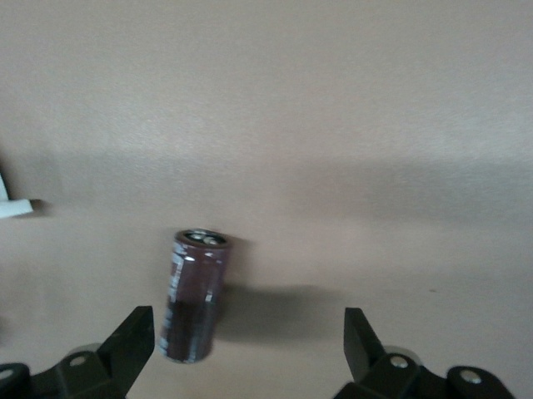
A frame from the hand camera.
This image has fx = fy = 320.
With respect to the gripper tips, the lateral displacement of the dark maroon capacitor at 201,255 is 2.2 centimeters to the left.
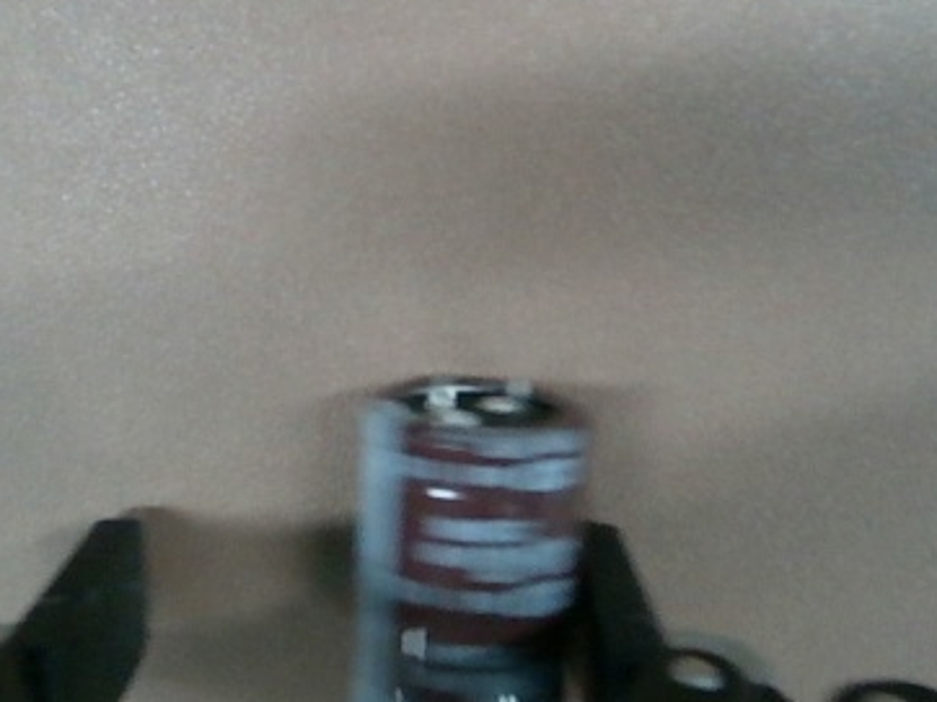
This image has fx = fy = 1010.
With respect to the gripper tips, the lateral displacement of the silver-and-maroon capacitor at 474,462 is 1.7 centimeters to the right.
